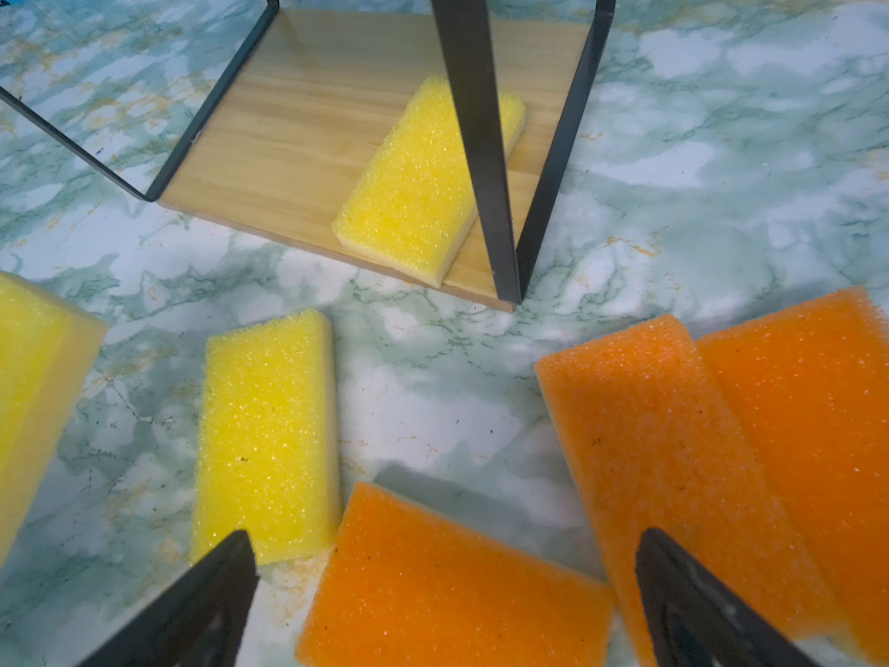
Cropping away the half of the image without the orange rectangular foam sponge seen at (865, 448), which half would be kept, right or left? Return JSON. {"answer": "right"}
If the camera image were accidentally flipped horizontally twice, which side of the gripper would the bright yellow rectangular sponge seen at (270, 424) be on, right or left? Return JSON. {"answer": "left"}
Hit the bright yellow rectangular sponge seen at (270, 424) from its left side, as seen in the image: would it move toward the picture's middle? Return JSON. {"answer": "yes"}
